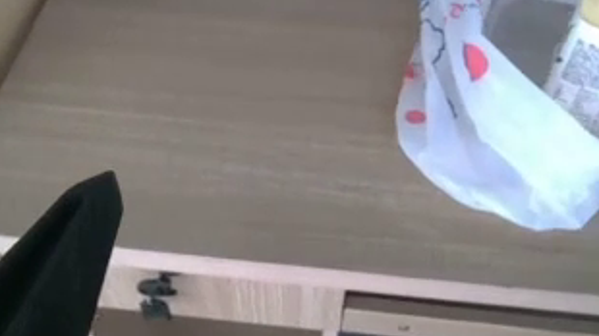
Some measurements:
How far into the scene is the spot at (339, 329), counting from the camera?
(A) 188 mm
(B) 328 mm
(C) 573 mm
(C)
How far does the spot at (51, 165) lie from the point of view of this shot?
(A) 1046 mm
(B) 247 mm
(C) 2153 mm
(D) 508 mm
(D)
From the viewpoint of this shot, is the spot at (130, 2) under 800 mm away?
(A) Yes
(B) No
(A)
